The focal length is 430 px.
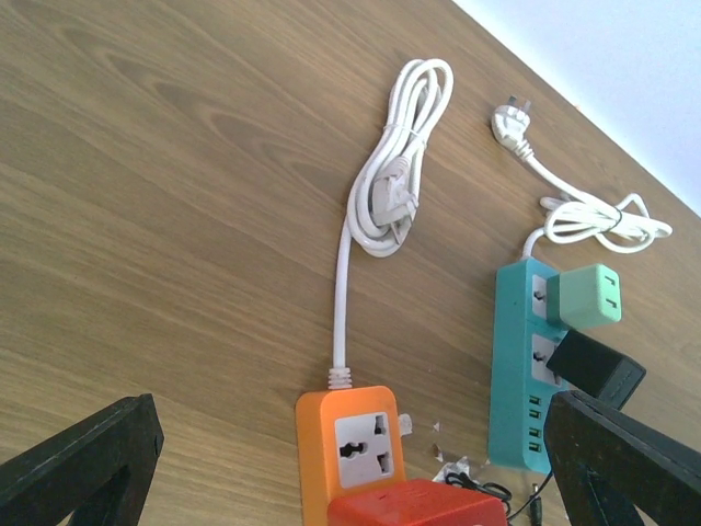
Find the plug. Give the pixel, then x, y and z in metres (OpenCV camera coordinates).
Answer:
[597, 368], at (0.162, 0.066, 0.279)

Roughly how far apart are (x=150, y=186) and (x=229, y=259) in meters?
0.059

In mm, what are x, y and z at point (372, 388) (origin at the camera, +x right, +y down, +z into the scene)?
(13, 67, 239)

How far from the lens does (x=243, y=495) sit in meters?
0.219

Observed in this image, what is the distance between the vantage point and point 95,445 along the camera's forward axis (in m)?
0.073

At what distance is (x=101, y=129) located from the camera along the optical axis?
9.22 inches

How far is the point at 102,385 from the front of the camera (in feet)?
0.661

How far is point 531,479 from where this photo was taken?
0.319 metres

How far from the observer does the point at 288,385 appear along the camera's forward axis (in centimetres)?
24.7

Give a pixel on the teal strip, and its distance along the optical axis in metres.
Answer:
(509, 363), 0.318 metres

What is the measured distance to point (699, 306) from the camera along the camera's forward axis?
544mm

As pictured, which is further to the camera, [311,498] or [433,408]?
[433,408]

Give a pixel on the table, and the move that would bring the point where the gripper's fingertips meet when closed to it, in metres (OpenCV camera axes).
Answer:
[164,219], offset (-0.103, -0.061, 0.143)

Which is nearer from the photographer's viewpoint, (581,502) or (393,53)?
(581,502)

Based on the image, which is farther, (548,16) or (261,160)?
(548,16)

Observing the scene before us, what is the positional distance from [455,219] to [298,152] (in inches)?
5.62

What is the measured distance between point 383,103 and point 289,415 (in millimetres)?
253

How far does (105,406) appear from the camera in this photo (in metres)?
0.200

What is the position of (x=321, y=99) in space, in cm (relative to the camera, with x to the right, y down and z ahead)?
(-2.1, -12.6, 32.1)

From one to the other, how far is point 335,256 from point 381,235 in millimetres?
35
